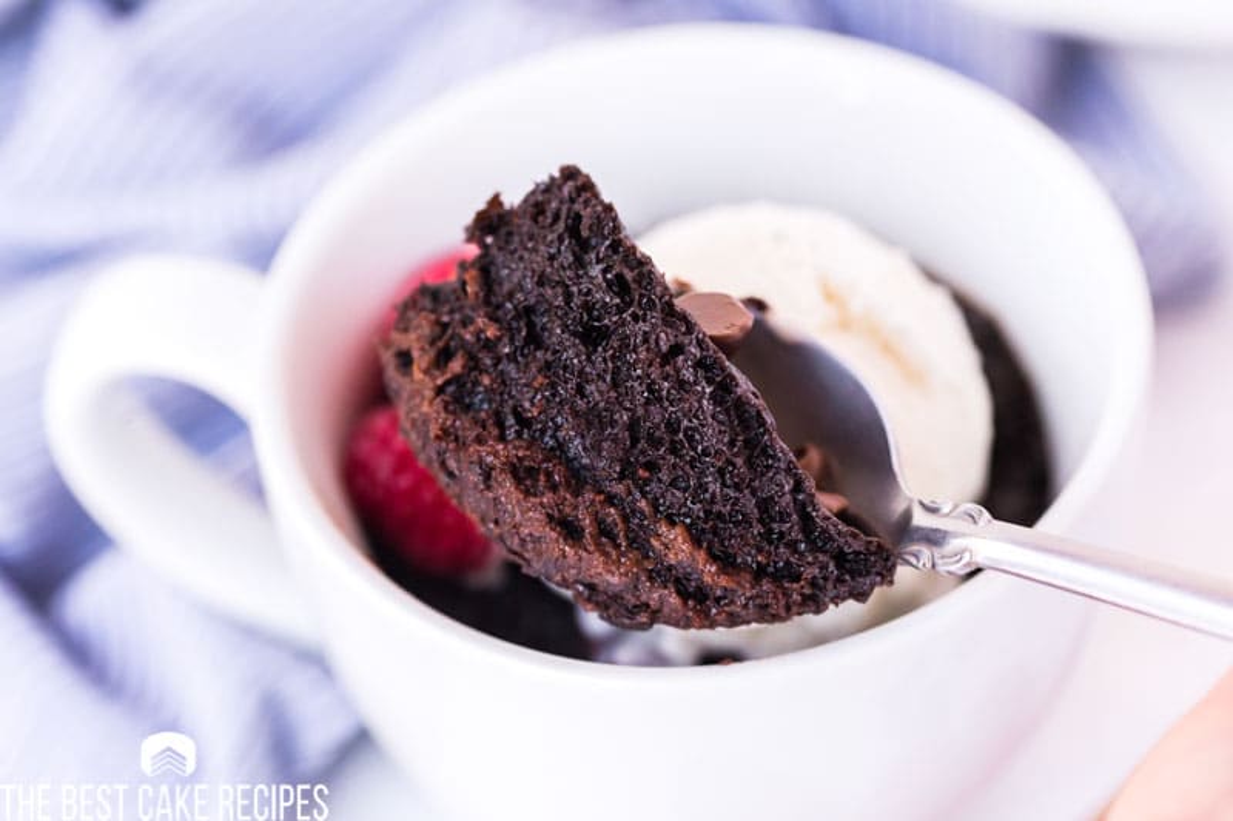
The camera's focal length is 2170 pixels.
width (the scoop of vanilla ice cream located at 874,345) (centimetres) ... 4.8
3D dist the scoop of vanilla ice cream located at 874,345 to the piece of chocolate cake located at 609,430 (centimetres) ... 4.9
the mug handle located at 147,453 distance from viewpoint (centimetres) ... 25.6
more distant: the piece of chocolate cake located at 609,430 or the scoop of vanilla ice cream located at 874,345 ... scoop of vanilla ice cream
